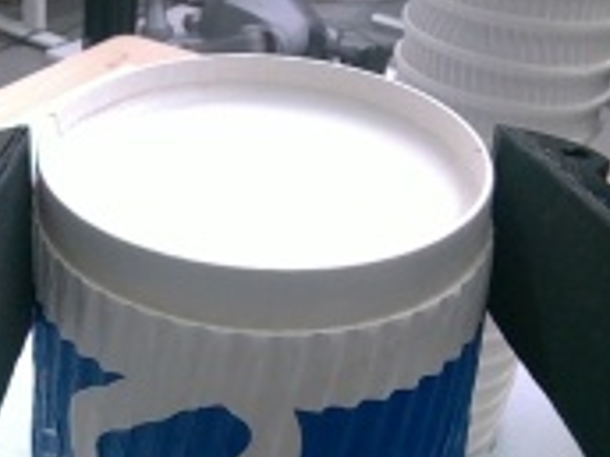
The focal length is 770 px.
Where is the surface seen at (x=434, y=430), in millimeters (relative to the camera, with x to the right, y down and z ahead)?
(14, 23, 91)

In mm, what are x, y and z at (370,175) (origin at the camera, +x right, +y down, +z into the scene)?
(8, -7, 99)

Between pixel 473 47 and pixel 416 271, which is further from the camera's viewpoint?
pixel 473 47

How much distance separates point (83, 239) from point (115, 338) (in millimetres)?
11

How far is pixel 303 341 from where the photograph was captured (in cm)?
7.7

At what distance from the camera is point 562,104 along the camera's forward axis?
278mm

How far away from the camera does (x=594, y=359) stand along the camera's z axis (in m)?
0.08

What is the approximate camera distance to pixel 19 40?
2.29 metres

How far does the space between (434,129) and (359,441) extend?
1.81 inches

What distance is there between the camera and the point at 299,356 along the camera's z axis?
78 millimetres

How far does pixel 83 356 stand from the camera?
0.271 feet

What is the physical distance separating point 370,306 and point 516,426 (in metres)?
0.34

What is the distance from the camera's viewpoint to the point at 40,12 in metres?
2.29

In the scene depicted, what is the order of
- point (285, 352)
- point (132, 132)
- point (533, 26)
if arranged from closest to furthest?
1. point (285, 352)
2. point (132, 132)
3. point (533, 26)

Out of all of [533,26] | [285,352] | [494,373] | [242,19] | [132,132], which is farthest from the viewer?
[242,19]

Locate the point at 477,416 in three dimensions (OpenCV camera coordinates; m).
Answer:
(0.074, 0.083, 0.362)

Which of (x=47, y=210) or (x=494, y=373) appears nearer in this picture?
(x=47, y=210)

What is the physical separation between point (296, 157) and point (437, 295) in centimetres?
2.7

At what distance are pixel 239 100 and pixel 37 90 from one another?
0.59 m

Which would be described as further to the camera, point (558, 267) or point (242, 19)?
point (242, 19)

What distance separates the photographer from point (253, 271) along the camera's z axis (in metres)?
0.07

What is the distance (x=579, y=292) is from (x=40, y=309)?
0.06 metres

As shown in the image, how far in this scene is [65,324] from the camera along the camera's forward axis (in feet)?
0.28
